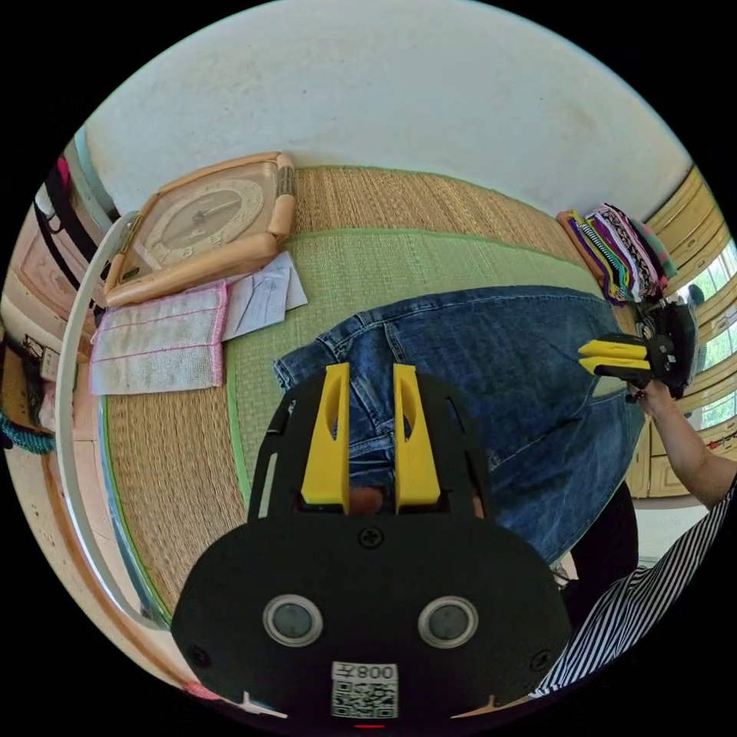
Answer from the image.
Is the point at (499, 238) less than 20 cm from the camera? Nope.
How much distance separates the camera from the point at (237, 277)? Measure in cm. About 33.5 cm.
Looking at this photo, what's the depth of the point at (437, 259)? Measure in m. About 0.436 m.
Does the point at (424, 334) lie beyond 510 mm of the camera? Nope.
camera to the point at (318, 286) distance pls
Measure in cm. About 36.8 cm.
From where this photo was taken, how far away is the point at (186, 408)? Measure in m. About 0.275 m.
